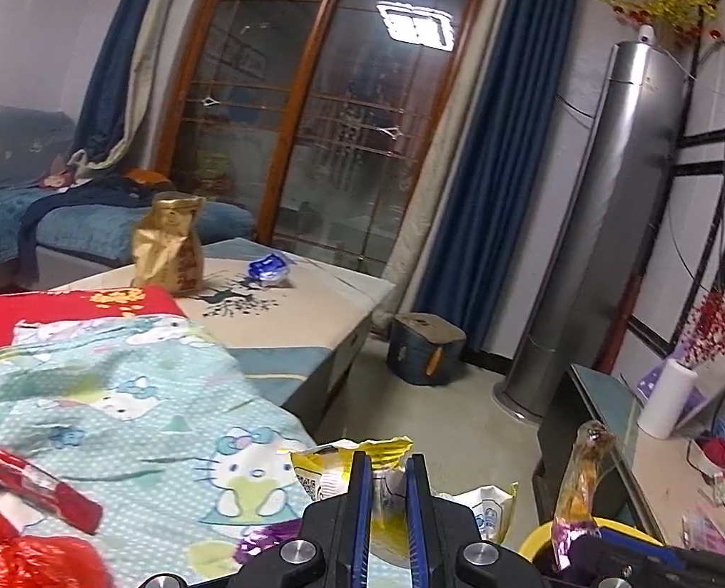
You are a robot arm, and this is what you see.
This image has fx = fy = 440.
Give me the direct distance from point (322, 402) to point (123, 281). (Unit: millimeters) Around 661 millimeters, point to point.
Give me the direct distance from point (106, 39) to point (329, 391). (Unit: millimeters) Around 2591 millimeters, point to point.
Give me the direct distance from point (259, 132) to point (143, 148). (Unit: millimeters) Around 764 millimeters, point to point.
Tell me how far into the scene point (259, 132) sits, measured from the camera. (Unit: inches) 97.3 inches from the camera.
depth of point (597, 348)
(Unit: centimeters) It's 176.6 centimeters away.
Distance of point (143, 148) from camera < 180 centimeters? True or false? False.
